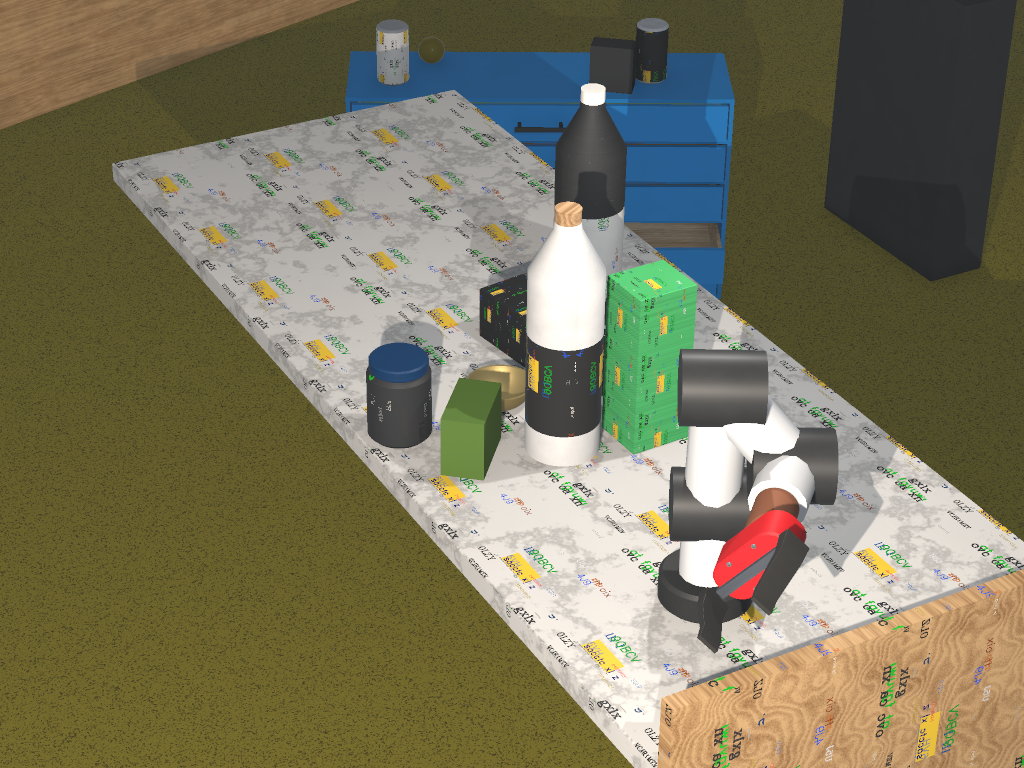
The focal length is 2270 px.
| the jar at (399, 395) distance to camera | 2.60 m. |
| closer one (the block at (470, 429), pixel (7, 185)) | The block at (470, 429). |
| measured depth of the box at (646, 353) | 2.57 m. |
